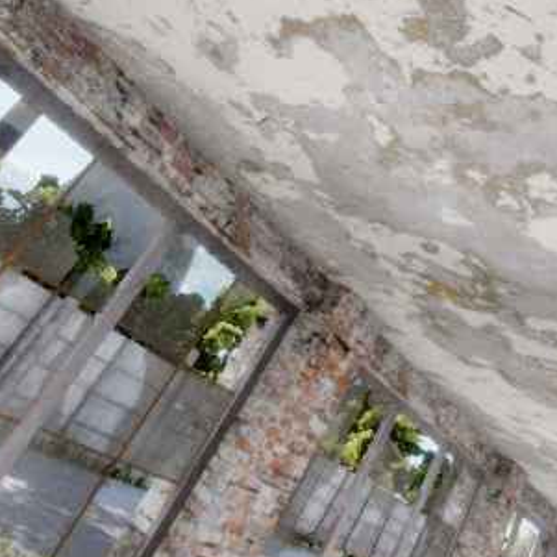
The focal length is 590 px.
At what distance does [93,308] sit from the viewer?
25.9 metres

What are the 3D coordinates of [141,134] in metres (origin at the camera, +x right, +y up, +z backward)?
(-0.73, 0.82, -3.46)

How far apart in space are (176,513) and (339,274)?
1.94 m

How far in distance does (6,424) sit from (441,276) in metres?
18.0

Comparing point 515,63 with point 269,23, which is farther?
point 269,23

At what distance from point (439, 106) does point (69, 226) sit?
22126 millimetres

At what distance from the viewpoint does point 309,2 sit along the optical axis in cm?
190

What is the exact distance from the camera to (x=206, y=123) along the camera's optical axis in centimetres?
328

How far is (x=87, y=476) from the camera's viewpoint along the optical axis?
19000mm

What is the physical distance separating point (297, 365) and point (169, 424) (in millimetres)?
19286

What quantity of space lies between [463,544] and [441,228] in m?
6.00

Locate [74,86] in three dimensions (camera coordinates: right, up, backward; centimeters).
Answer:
(-99, 99, -318)

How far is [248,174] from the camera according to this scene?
3.62m

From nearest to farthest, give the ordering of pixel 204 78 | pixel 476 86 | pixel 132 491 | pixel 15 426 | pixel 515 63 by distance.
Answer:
pixel 515 63 < pixel 476 86 < pixel 204 78 < pixel 15 426 < pixel 132 491

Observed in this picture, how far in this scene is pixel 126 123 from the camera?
339 cm

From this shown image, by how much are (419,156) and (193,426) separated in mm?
3111

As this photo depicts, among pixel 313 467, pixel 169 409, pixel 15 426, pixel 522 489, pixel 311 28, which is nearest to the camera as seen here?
pixel 311 28

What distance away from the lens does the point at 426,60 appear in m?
1.81

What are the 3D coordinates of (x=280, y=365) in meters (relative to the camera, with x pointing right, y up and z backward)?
(0.06, -0.62, -4.57)

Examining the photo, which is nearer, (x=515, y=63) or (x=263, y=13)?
(x=515, y=63)

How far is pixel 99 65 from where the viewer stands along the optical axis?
322cm

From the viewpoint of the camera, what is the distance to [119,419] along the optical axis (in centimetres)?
2138

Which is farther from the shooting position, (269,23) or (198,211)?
(198,211)
